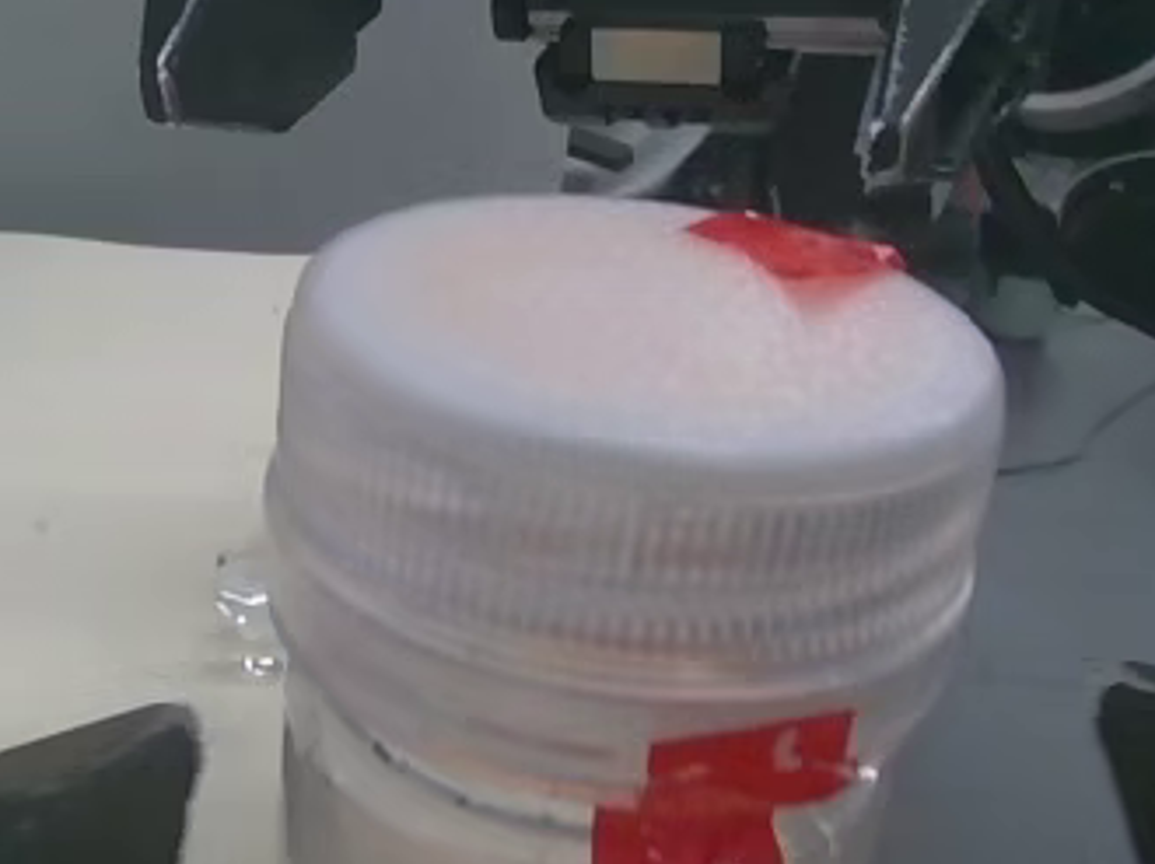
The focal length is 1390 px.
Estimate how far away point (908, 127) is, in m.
0.125
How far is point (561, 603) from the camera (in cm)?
6.3
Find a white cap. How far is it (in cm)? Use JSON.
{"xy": [603, 466], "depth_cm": 6.1}
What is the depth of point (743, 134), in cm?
20.4
